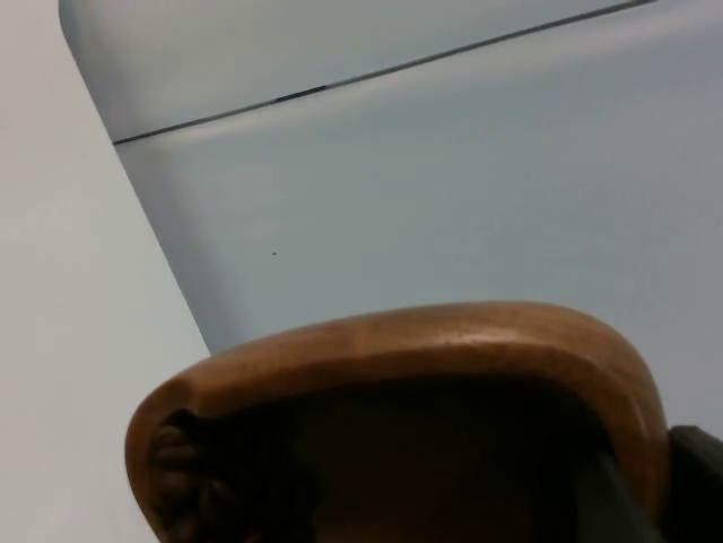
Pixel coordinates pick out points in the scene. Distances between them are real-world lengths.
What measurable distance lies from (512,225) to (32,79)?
32.5cm

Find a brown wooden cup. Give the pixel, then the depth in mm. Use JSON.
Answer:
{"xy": [452, 345], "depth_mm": 106}

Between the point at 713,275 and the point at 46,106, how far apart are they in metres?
0.446

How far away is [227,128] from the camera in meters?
0.499

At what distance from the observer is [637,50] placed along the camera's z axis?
39.1 centimetres

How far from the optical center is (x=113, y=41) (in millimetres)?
500

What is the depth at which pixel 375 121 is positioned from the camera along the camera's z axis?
449 mm

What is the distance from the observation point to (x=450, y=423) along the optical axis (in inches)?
4.81

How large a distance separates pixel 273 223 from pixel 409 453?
1.358ft

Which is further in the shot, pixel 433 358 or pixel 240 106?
pixel 240 106

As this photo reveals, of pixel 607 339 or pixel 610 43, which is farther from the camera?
pixel 610 43

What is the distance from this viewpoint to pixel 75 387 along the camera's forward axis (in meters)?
0.452

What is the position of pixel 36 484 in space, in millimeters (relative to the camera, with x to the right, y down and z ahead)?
(-195, 117, 420)

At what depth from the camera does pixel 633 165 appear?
0.430 m

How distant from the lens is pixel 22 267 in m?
0.426

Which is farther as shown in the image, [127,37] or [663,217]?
[127,37]

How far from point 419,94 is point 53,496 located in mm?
337

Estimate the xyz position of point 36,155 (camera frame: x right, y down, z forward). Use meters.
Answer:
(-0.206, -0.087, 0.443)
